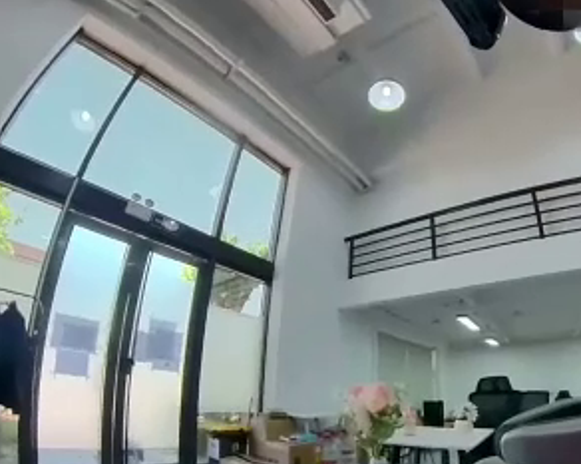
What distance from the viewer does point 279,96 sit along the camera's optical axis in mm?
4508

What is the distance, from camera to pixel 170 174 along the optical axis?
12.605 feet

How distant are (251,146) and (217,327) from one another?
2.746 m

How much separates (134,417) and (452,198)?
497.9 centimetres

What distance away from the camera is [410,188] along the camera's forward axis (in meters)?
4.979

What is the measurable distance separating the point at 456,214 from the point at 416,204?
0.760m

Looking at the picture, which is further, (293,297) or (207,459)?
(293,297)

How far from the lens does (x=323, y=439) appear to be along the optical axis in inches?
111.84

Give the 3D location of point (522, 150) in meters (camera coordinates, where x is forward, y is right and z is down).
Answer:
(3.730, 3.297, -1.459)

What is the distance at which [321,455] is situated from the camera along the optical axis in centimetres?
269.6

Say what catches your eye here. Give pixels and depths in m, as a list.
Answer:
- black railing (562, 206): 2.957 m

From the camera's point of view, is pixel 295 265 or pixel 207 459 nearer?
pixel 207 459

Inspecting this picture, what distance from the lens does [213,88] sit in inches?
166.17

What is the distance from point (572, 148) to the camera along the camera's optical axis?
3165 millimetres

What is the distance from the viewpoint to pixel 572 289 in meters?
3.103

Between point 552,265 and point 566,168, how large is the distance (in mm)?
1563

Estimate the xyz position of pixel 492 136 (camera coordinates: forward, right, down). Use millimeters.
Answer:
(4208, 3066, -1739)
